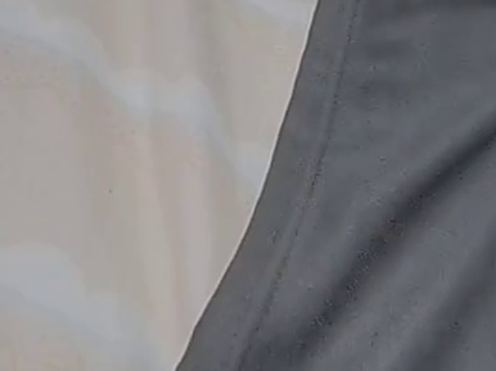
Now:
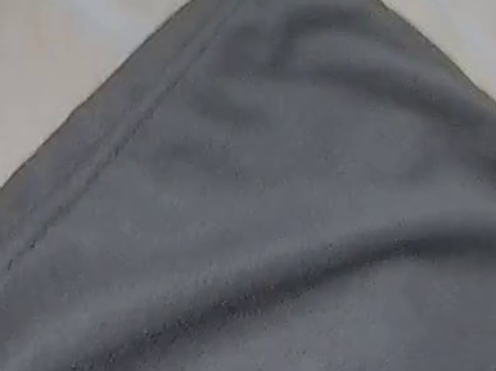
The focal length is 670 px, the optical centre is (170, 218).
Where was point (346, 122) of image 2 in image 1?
[461, 32]
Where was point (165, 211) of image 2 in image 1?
[379, 128]
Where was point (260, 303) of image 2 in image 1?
[457, 170]
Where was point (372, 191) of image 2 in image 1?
out of view
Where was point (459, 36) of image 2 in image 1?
out of view
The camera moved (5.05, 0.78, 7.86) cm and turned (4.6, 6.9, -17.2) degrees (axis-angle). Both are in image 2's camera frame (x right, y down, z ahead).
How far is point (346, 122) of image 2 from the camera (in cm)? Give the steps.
Same point in image 1: (461, 32)
Lens distortion: too large to triangulate
Depth ~ 20.3 cm
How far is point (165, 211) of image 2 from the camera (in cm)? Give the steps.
Same point in image 1: (379, 128)
Lens distortion: too large to triangulate
Depth ~ 15.9 cm
